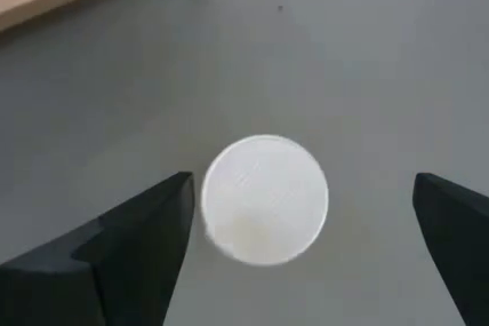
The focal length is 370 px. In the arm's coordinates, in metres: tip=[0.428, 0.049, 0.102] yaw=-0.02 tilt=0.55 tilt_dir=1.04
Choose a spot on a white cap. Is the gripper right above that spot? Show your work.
White cap: pixel (266, 198)
Going straight down, the gripper lands at: (278, 185)
Error right in the image ~ -0.004 m
Error up in the image ~ -0.004 m
Image right, in the arm's axes = (cos(yaw), sin(yaw)) = (cos(-0.02), sin(-0.02)) = (1.000, -0.020)
Image up, in the arm's axes = (-sin(yaw), cos(yaw)) = (0.020, 1.000)
Move = error right * image right + error up * image up = -0.004 * (1.000, -0.020) + (-0.004) * (0.020, 1.000) = (-0.004, -0.004) m
Target = tip + move = (0.428, 0.049) + (-0.004, -0.004) = (0.424, 0.045) m
Distance to move = sqrt((-0.004)**2 + (-0.004)**2) = 0.006 m
Lined up (within 0.02 m)? 0.006 < 0.02, so yes
